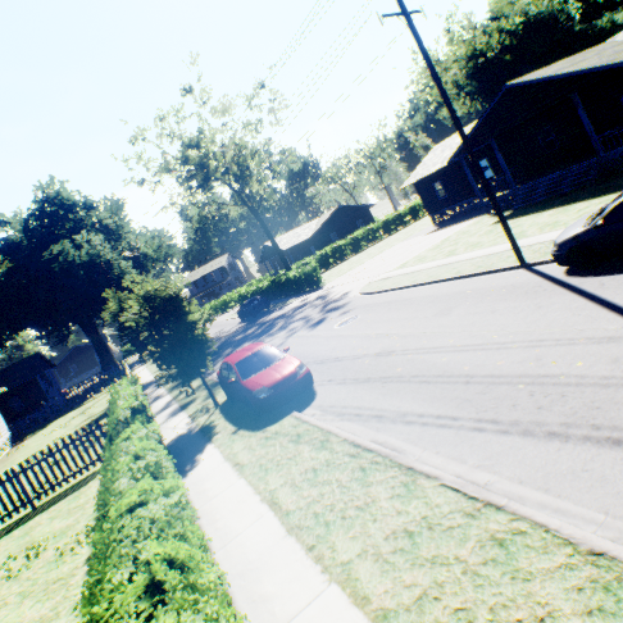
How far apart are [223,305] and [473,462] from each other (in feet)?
198

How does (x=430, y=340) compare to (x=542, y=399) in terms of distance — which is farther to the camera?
(x=430, y=340)

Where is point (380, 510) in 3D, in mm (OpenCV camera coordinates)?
(919, 2735, 5990)

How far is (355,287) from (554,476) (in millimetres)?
20702

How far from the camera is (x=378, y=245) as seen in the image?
1851 inches

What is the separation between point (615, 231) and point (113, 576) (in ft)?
38.6

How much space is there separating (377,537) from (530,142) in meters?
30.9

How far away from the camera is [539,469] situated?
5.58 meters

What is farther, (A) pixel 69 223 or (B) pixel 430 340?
(A) pixel 69 223

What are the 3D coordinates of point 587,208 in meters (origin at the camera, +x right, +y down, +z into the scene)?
(11.08, -4.25, 17.24)

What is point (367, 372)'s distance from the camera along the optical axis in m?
11.5

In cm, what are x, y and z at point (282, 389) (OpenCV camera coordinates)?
(-83, 207, 1134)

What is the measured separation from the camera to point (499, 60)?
51.4 m

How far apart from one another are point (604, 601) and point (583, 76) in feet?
79.0

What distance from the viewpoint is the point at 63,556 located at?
9.41m

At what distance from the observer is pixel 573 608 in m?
3.83

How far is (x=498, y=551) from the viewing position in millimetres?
4623

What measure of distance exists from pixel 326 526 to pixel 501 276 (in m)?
10.8

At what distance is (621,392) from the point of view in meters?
6.20

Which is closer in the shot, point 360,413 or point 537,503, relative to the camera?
point 537,503

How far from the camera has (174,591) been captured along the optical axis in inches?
141

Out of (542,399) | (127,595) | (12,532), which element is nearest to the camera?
(127,595)

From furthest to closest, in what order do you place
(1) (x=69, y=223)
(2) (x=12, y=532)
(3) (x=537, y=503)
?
(1) (x=69, y=223)
(2) (x=12, y=532)
(3) (x=537, y=503)
